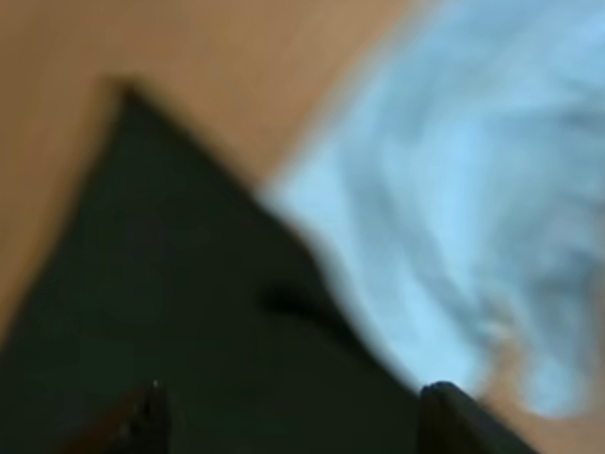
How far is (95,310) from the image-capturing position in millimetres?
388

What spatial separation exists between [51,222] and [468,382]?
302mm

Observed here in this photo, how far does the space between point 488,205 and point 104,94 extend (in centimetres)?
25.0

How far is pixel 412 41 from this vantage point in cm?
24.1

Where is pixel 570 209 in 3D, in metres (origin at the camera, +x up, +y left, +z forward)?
(0.008, -0.113, 0.233)

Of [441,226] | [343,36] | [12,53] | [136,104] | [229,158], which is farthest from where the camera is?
[12,53]

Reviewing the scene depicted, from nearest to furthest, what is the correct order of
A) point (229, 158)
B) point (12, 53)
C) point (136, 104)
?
1. point (229, 158)
2. point (136, 104)
3. point (12, 53)

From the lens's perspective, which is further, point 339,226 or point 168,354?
point 168,354

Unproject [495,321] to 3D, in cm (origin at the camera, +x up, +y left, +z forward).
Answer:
(-4.3, -8.9, 25.5)

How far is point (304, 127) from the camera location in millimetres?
285

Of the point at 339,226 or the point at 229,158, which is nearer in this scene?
the point at 339,226

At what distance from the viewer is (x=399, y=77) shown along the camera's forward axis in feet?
0.786

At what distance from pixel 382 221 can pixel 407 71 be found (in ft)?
0.226

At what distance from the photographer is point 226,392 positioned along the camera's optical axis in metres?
0.342

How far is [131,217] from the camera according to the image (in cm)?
35.6

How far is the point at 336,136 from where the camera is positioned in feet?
0.895

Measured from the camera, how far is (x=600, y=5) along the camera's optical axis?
18.5 cm

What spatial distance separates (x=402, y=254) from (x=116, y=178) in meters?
0.199

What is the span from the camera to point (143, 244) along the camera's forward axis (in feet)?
1.164

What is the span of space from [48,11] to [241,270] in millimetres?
222

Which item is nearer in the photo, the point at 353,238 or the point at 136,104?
the point at 353,238

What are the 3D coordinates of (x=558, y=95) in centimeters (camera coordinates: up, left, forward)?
(4.8, -9.3, 20.0)

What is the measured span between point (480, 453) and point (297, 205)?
231mm
